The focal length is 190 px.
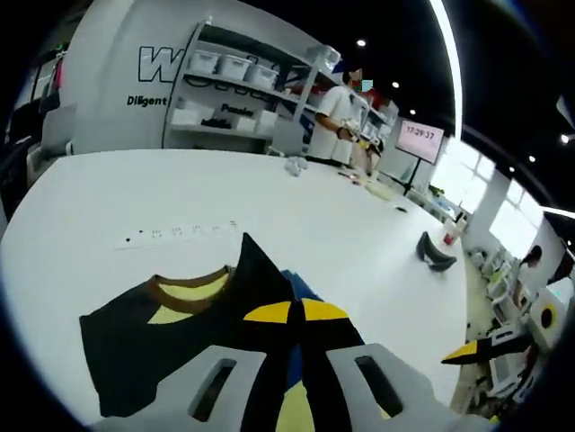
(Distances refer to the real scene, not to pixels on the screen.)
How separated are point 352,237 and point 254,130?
6.624 feet

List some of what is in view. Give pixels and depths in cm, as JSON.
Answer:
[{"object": "collar", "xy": [190, 284], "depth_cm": 23.3}, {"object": "dark grey sleeve", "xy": [153, 337], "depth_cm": 14.2}]

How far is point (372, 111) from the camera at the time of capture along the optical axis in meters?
3.137

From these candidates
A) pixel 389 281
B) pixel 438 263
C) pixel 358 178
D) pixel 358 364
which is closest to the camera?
pixel 358 364

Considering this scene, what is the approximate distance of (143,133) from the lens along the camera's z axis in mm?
1589

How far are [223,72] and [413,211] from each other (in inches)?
81.99

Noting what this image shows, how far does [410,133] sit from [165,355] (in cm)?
223.5

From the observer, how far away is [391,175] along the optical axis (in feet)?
5.743

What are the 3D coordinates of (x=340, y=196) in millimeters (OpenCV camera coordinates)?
(218, -86, 823)

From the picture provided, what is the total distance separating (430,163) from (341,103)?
99.4cm

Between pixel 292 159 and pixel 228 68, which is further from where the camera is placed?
pixel 228 68

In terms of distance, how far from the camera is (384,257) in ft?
1.581

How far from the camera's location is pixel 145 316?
15.8cm

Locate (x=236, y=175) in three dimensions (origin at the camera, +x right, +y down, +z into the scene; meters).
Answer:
(-0.193, -0.140, 0.640)

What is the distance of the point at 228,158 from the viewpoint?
2.565 feet

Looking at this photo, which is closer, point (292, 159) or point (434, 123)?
point (292, 159)

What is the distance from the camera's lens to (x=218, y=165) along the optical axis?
677mm

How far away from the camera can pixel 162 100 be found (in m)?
1.545
